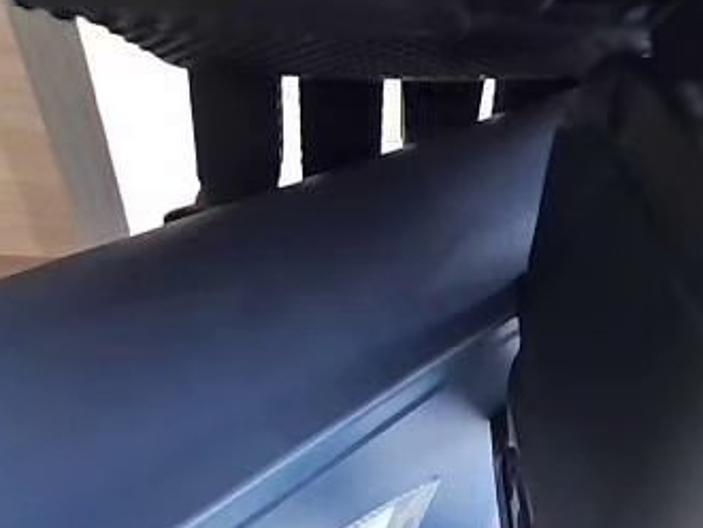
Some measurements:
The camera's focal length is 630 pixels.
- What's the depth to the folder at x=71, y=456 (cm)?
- 6.4 centimetres
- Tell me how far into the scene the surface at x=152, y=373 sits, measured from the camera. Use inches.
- 2.7 inches
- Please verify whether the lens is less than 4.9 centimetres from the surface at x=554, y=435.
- no
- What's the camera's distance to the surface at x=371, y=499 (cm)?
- 8.1 centimetres
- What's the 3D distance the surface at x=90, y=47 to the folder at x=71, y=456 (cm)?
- 10.7 centimetres
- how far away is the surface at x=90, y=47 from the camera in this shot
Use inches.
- 5.6 inches
